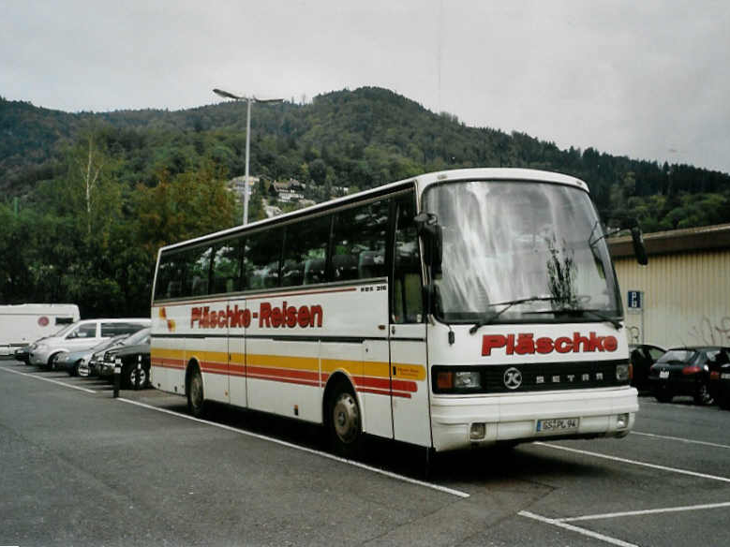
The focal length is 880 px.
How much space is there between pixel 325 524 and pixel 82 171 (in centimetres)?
4966

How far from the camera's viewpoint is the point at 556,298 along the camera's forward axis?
29.4 ft

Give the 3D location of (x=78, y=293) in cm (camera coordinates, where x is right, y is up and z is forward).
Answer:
(-1458, -102, 4483)

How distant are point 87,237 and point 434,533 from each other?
138ft

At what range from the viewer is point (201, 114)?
70.2 ft

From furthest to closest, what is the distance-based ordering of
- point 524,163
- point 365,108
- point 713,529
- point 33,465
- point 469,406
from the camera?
1. point 365,108
2. point 524,163
3. point 33,465
4. point 469,406
5. point 713,529

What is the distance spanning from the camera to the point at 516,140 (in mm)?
14451

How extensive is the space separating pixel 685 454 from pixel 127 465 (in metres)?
6.83

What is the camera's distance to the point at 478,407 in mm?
8478

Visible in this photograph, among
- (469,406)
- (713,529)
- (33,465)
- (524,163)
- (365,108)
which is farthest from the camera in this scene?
(365,108)

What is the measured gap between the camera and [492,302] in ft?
28.5

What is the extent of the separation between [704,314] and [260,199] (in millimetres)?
16203

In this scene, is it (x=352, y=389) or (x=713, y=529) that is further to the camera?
(x=352, y=389)

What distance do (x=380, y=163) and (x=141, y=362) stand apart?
9.03m

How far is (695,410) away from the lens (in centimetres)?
1900

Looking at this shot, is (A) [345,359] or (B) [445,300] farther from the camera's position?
(A) [345,359]

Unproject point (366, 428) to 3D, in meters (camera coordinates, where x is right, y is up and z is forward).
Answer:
(0.02, -1.79, 10.12)

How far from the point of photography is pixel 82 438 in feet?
41.4

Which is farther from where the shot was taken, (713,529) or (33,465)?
(33,465)

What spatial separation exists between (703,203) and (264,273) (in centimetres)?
1281

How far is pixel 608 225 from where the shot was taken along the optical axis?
9.65 meters

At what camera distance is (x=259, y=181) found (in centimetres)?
3240

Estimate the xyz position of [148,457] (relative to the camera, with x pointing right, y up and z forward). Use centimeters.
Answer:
(-266, -226, 1082)
